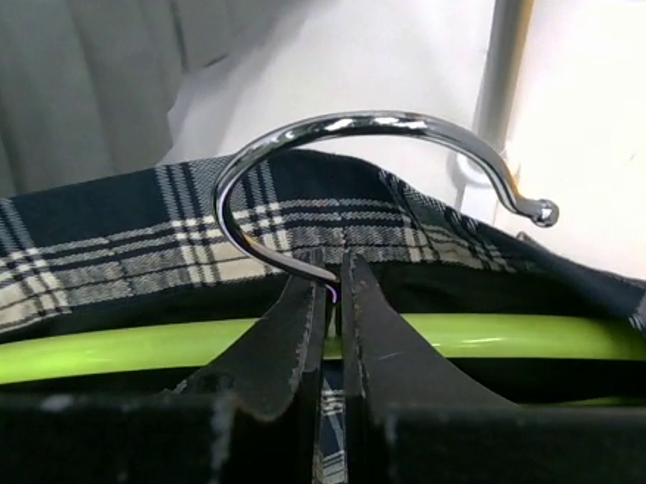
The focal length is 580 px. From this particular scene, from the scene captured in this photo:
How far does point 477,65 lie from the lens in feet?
2.10

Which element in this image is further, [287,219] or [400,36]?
[400,36]

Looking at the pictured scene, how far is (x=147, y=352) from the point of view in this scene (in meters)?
0.14

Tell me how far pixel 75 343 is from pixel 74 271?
2.5cm

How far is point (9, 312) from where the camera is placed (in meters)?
0.17

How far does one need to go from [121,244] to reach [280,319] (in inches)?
3.04

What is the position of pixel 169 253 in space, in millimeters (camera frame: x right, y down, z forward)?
(-44, 3, 165)

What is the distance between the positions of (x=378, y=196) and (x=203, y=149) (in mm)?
491

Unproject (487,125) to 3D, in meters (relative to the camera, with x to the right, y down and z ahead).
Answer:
(0.119, -0.085, 0.416)

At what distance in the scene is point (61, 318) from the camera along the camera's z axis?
16.7cm

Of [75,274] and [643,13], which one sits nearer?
[75,274]

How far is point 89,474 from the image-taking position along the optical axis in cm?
3.5

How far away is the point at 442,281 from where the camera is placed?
0.528 feet

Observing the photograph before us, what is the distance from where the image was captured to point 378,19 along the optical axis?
673 mm

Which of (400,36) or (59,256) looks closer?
(59,256)

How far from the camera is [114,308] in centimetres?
16.7

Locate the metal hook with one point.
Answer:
(358,122)
